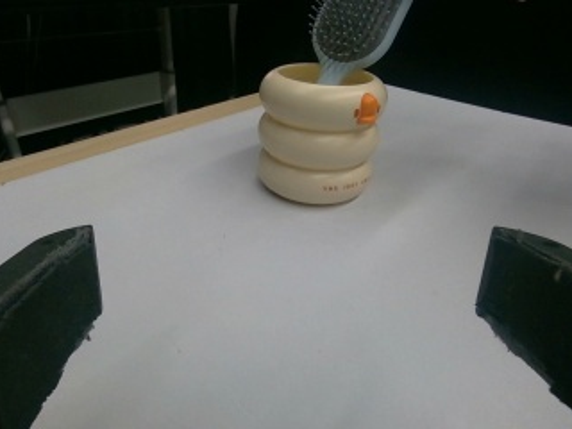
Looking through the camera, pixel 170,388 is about 7.2 in away.
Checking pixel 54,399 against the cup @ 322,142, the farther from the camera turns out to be the cup @ 322,142.
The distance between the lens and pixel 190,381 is 7.4 in.
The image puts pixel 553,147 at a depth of 19.6 in.
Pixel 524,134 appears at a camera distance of 20.9 in.
